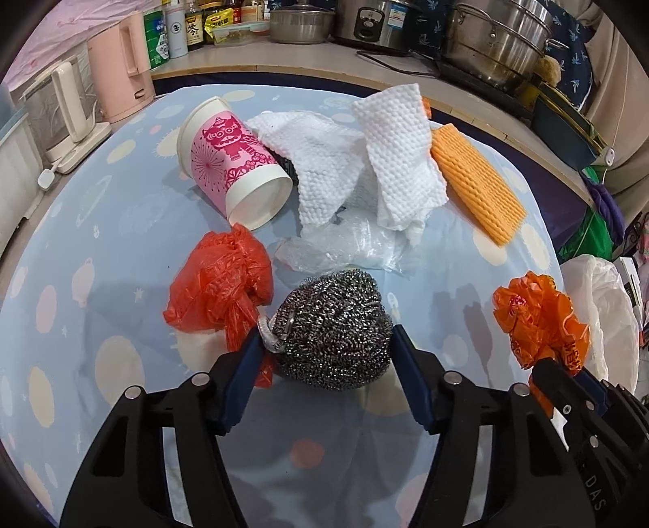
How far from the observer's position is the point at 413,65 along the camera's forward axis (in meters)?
0.471

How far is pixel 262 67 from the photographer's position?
1.138 feet

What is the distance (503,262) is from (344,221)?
0.543 feet

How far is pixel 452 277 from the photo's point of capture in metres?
0.182

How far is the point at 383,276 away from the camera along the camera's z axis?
175mm

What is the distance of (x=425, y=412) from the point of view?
6.5 centimetres

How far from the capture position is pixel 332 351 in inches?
3.95

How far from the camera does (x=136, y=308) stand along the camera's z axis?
5.36 inches

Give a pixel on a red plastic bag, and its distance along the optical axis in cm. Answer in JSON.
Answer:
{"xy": [219, 284], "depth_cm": 11.6}

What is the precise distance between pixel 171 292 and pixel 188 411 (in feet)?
0.272

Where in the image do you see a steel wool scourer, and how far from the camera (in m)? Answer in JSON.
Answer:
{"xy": [331, 329], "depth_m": 0.101}

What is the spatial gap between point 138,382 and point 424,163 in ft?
0.780

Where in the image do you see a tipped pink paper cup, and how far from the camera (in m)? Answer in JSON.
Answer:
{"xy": [233, 162], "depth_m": 0.134}

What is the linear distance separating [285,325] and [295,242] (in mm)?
59

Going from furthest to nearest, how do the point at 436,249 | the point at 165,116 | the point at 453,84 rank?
1. the point at 453,84
2. the point at 165,116
3. the point at 436,249

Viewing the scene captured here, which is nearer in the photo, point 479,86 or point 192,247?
point 192,247

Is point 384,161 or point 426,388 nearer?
point 426,388

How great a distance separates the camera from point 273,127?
17.0 cm

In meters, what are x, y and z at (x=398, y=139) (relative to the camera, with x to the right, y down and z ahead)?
(0.044, -0.075, 0.133)

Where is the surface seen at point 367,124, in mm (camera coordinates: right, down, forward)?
(26, -87, 137)
